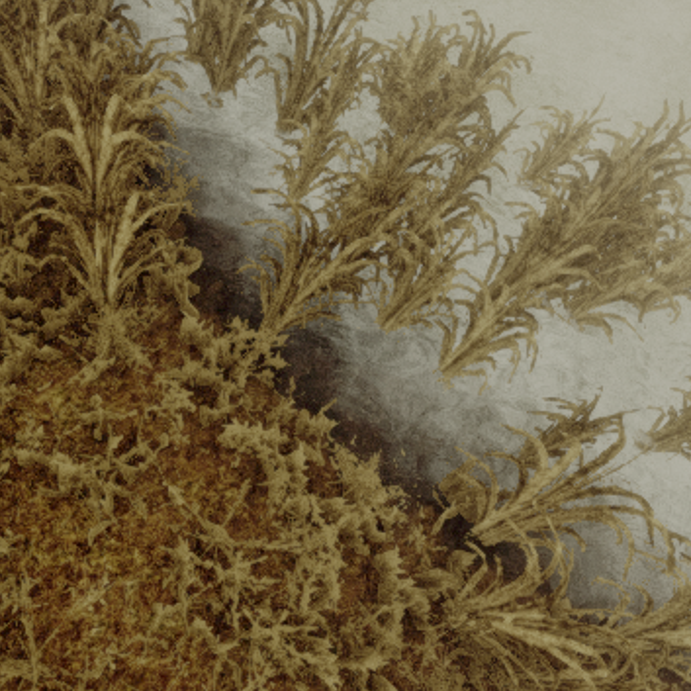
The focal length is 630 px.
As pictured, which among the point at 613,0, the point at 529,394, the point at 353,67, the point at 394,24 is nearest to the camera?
the point at 353,67

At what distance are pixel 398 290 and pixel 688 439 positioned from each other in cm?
287

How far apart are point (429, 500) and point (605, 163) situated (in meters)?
3.88

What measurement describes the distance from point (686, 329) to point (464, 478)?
397 cm

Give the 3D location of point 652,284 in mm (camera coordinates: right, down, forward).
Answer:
(2662, -578, 5636)

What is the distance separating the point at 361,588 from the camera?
4.84 m

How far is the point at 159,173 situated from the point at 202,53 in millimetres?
1296

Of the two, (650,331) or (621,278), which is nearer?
(621,278)

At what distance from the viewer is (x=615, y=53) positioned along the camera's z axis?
951 centimetres

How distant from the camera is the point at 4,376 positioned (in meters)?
4.43

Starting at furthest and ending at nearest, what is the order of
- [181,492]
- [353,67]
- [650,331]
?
1. [650,331]
2. [353,67]
3. [181,492]

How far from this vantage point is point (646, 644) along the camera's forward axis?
4806mm

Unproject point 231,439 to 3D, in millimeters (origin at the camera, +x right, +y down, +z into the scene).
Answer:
(-856, 656, 4744)

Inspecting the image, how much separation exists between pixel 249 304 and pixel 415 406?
170cm

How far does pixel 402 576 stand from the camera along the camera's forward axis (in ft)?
16.3

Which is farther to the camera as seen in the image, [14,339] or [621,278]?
[621,278]

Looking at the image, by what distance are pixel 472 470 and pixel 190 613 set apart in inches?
89.1

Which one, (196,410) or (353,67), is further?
(353,67)

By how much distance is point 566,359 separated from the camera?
650cm

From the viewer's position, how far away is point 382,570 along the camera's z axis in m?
4.85

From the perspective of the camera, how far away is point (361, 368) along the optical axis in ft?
18.3

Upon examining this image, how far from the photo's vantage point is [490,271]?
5.83 metres

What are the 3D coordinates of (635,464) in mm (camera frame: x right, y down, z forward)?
(2658, 1037, 6237)
